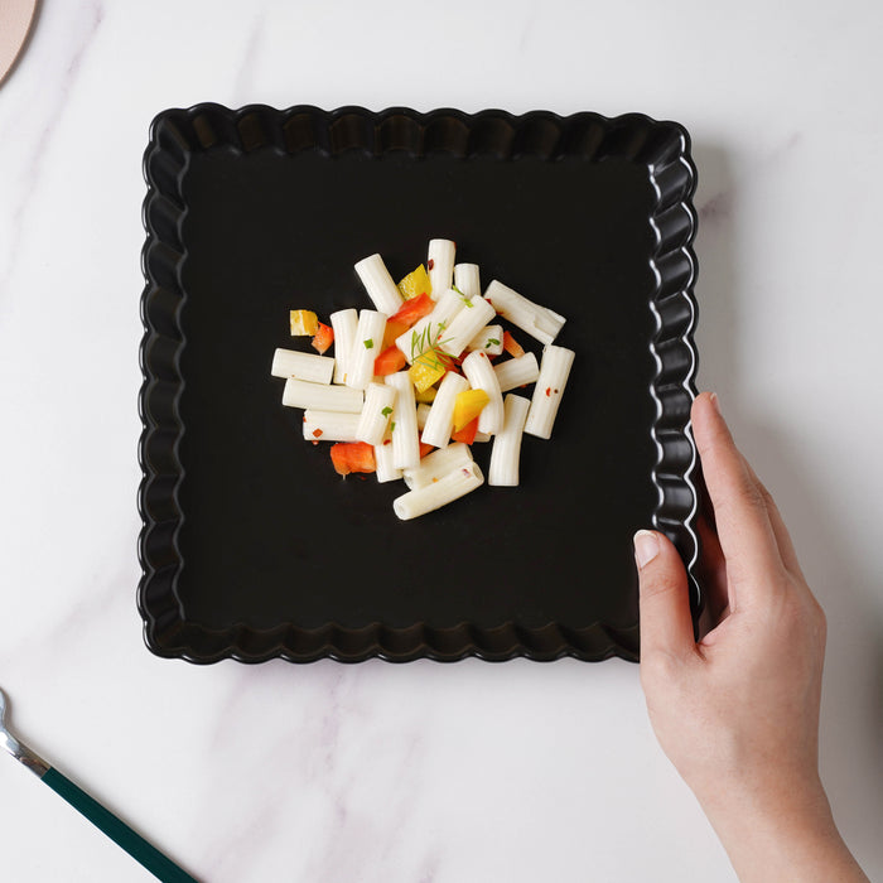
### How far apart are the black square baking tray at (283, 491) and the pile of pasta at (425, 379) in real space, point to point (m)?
0.073 meters

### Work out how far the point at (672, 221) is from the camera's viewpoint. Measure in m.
0.478 meters

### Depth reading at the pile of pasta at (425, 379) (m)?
0.468 meters

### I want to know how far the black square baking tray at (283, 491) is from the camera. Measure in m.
0.472 meters

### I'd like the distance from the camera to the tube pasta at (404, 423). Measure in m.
0.466 meters

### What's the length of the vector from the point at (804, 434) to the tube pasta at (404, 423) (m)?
0.168 meters

